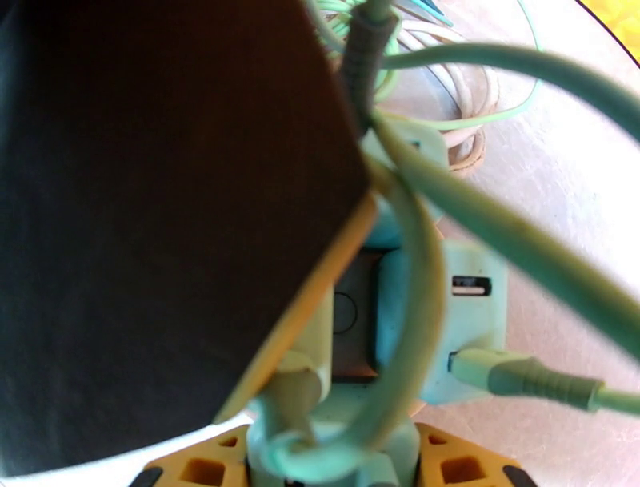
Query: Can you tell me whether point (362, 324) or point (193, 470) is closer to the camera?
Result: Point (193, 470) is closer.
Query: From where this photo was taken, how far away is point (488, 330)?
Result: It's roughly 8.3cm from the lens.
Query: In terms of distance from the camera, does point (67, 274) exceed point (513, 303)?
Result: No
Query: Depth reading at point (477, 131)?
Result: Its depth is about 14.9cm.
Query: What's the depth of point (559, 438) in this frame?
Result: 15.7cm.
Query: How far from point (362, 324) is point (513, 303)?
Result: Just about 9.6cm.
